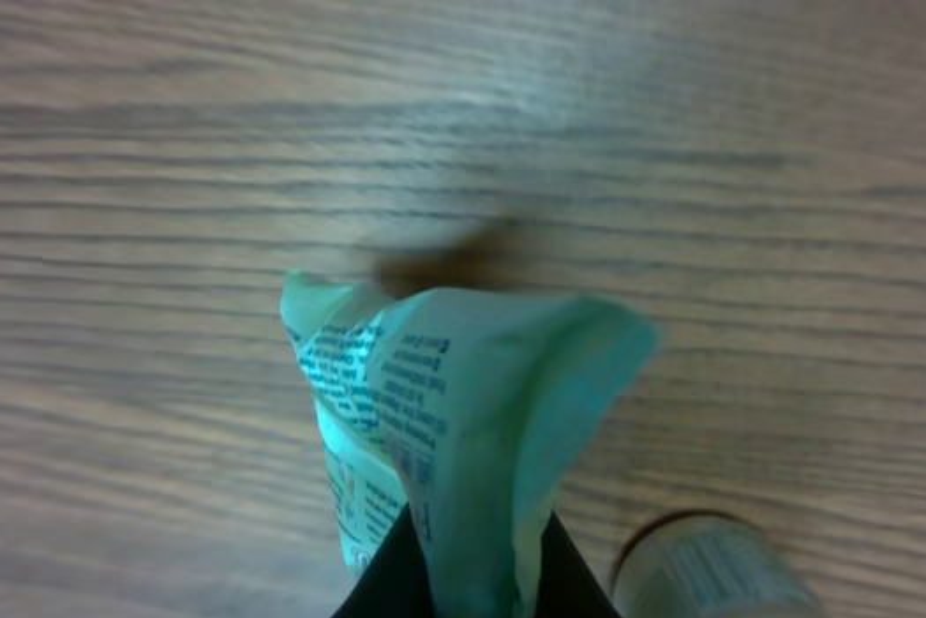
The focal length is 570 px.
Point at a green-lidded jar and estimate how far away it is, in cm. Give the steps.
Pixel: (702, 580)
Opposite edges: (612, 572), (794, 572)
Size in pixels = 794 - 612 = 182 px
Physical size ≈ 6.2 cm
Distance from the camera = focal length · physical size / size in pixels = 570 · 6.2 / 182 = 19.4 cm
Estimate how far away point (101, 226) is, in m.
0.194
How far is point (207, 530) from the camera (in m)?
0.218
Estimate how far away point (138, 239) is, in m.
0.195
